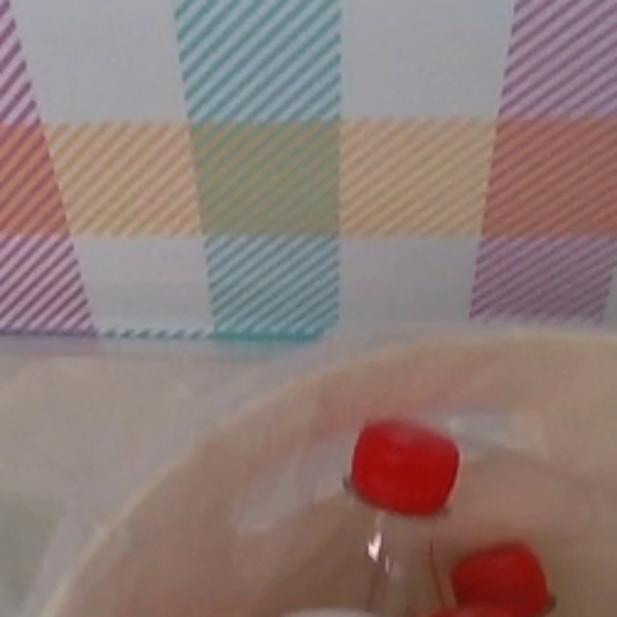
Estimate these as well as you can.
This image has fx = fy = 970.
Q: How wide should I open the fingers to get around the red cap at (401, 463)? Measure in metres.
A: 0.030 metres
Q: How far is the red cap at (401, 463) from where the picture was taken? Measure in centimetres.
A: 26.9 centimetres
